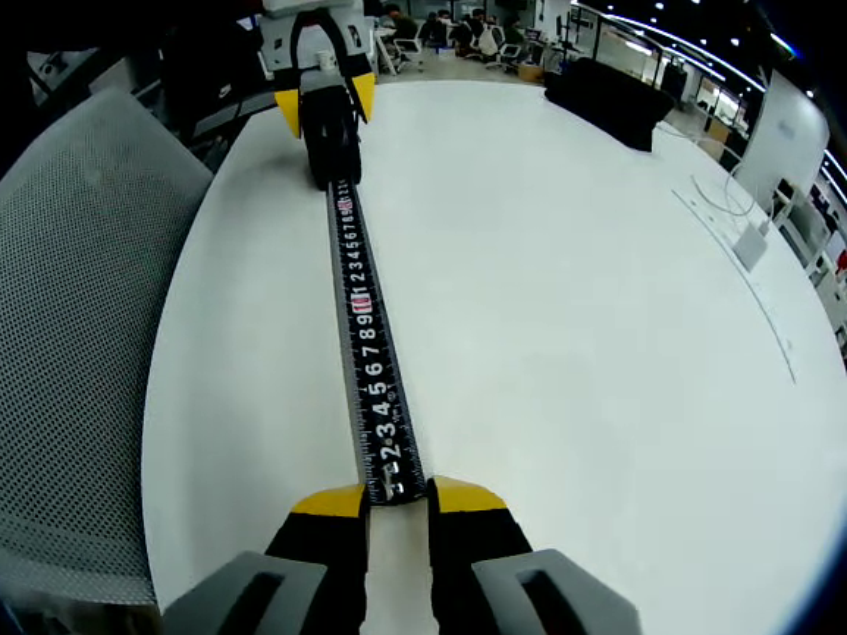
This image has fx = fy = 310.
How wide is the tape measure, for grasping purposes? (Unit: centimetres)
2.5 cm

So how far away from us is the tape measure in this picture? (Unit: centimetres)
11.9 cm

